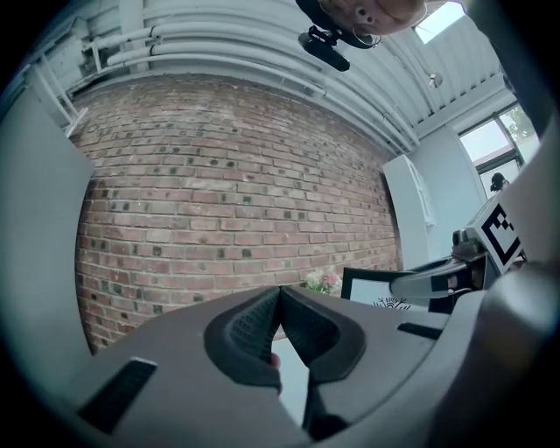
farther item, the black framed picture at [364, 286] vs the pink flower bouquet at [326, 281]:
the pink flower bouquet
